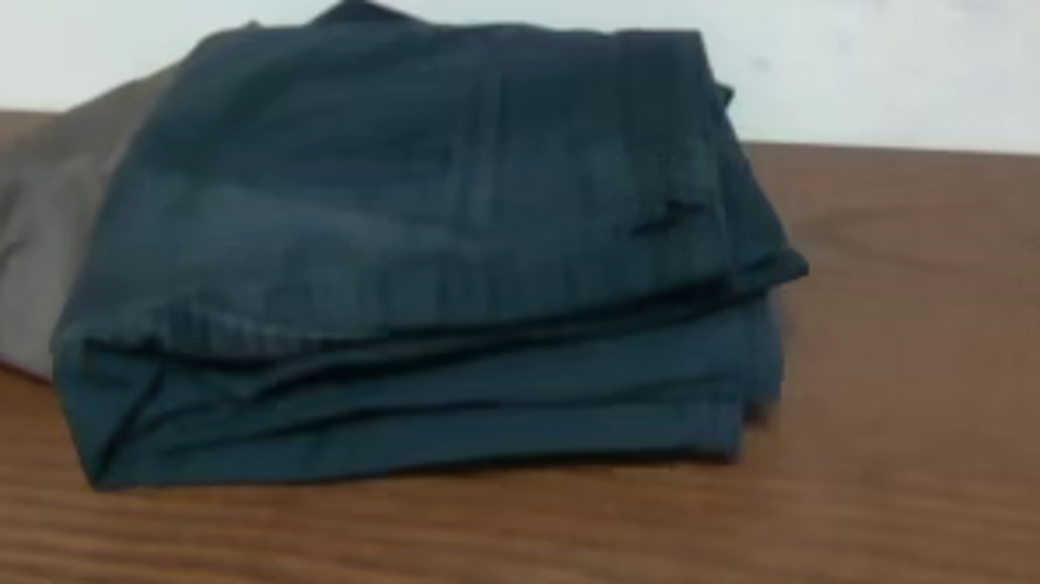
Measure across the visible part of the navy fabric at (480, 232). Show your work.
True span ≈ 24.0 cm
Opposite edges: (91, 248), (777, 220)
Apparent span = √((777 - 91)² + (248 - 220)²) = 687 px
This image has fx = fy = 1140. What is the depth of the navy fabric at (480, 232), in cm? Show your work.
Distance from the camera = focal length · true span / apparent span = 1140 · 24.0 / 687 = 39.8 cm
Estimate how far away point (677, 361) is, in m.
0.380
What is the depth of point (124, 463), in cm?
36.2
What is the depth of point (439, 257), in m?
0.386
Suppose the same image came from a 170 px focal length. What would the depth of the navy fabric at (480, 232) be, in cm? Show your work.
Distance from the camera = focal length · true span / apparent span = 170 · 24.0 / 687 = 5.9 cm
